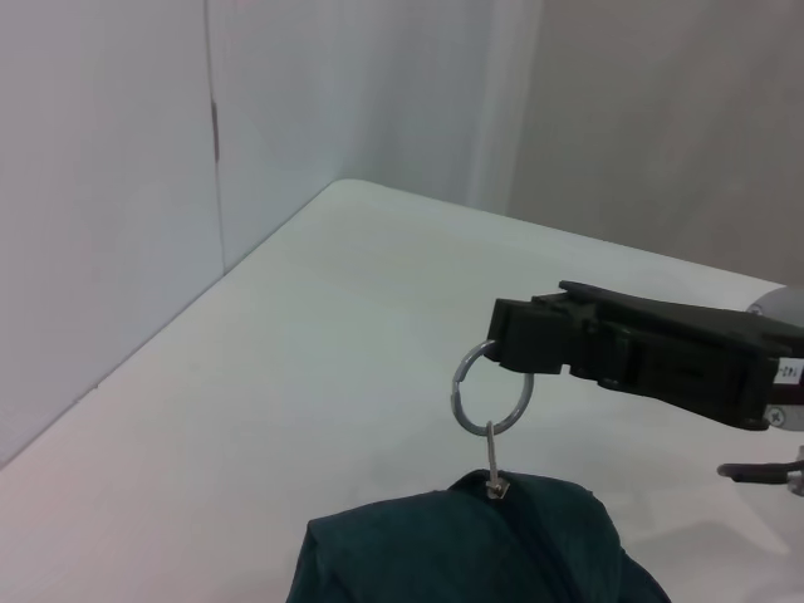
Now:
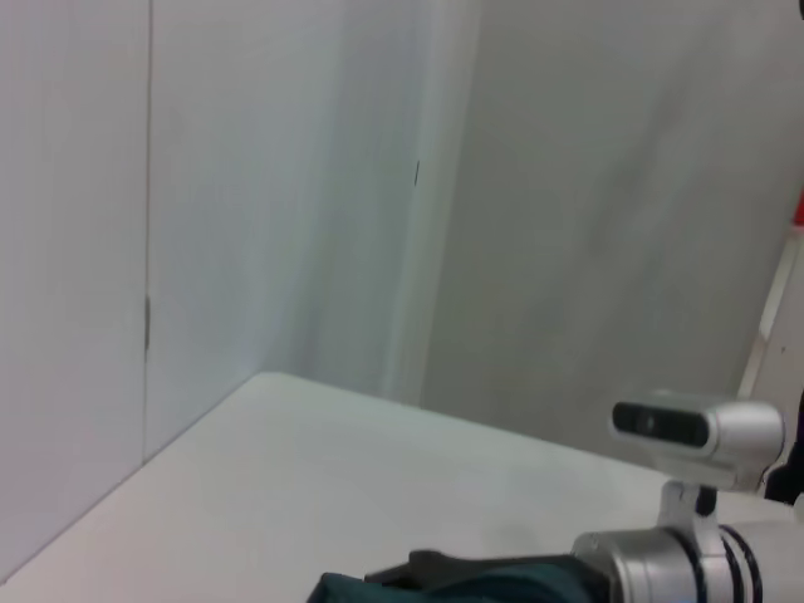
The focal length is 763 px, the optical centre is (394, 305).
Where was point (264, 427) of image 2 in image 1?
[344, 237]
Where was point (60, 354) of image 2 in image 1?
[127, 159]
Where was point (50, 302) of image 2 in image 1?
[109, 101]
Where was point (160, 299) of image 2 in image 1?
[227, 99]
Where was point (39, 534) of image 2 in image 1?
[127, 339]
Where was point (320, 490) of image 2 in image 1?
[402, 301]
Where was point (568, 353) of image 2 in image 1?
[670, 158]
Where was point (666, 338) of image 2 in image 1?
[783, 140]
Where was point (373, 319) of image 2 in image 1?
[458, 123]
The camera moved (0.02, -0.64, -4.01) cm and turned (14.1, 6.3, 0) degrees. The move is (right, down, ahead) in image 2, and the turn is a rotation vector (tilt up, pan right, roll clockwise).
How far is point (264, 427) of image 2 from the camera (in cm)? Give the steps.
In image 1: (344, 237)
Lens distortion: small
Without the rotation = (344, 237) rotated by (-14.1, -6.3, 0) degrees = (258, 426)
Shift in x = 258 - 264 = -6 px, too small to triangulate
Estimated depth ≈ 73.6 cm
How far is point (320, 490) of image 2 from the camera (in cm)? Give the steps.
In image 1: (402, 301)
Lens distortion: small
Without the rotation = (402, 301) rotated by (-14.1, -6.3, 0) degrees = (316, 493)
Shift in x = 316 - 320 = -4 px, too small to triangulate
Estimated depth ≈ 65.6 cm
